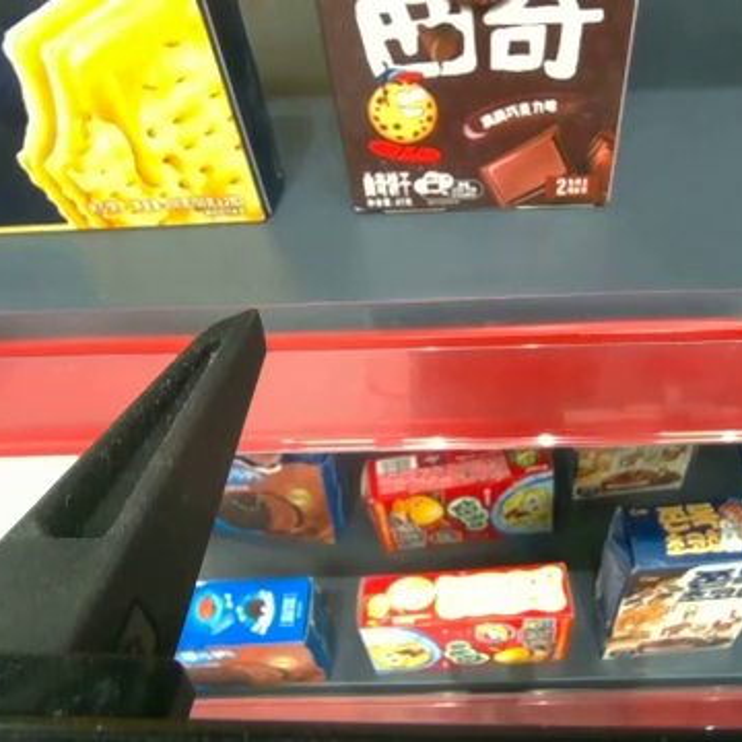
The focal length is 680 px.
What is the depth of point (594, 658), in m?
0.549
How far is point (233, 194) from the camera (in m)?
0.227
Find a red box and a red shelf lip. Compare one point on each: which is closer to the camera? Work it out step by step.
Red box: at (468, 617), depth ≈ 48.5 cm
Red shelf lip: at (666, 380), depth ≈ 20.8 cm
Depths: 20.8 < 48.5
Closer to the camera: red shelf lip
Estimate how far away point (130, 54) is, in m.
0.193
